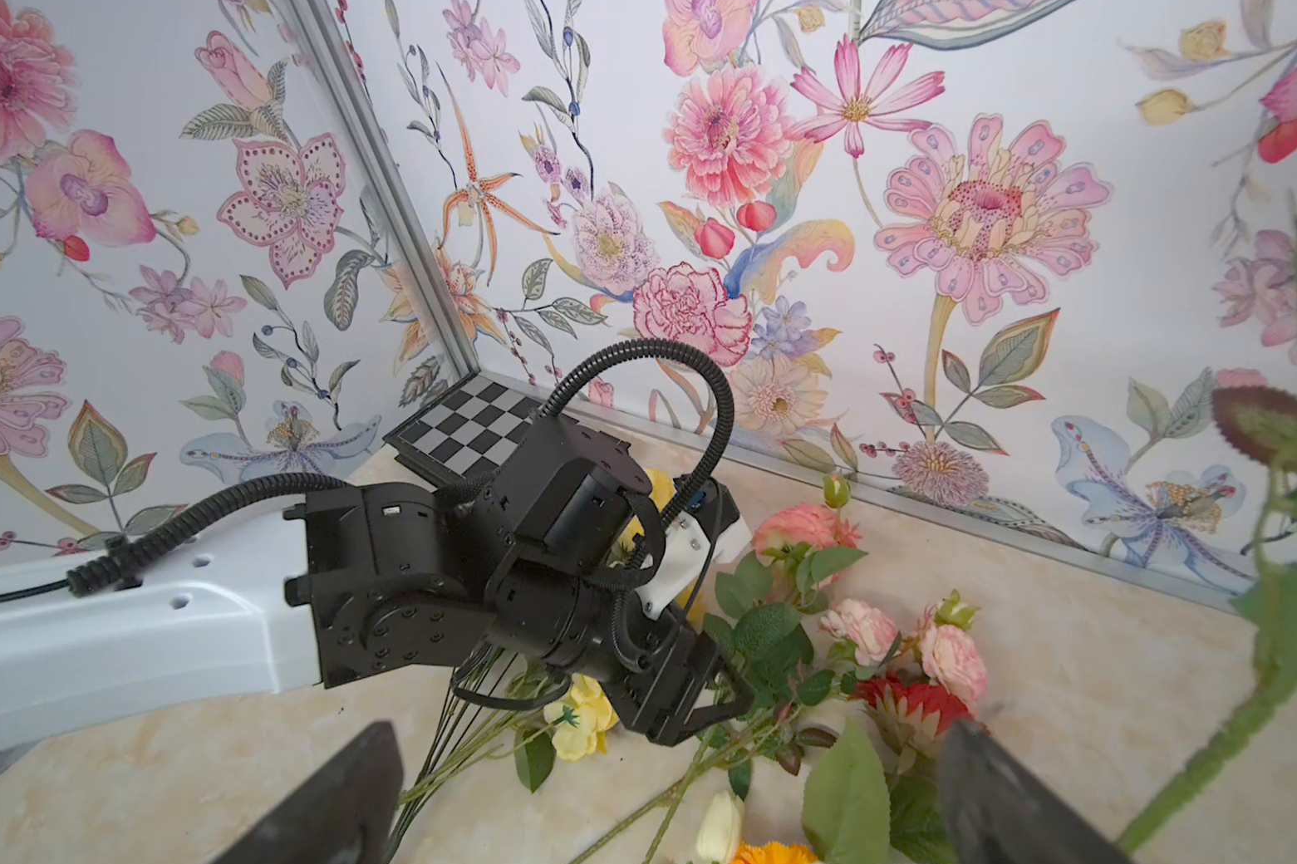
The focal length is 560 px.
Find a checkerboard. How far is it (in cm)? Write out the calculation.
Pixel: (462, 434)
Edges: (413, 470), (521, 393)
Size in the image = sqrt((521 - 413)**2 + (470 - 393)**2) = 133 px
True size ~ 17.2 cm
Depth = focal length * true size / size in the image = 560 * 17.2 / 133 = 72.4 cm
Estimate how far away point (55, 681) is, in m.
0.183
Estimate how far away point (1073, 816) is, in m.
0.072
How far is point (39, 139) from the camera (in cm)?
50.3
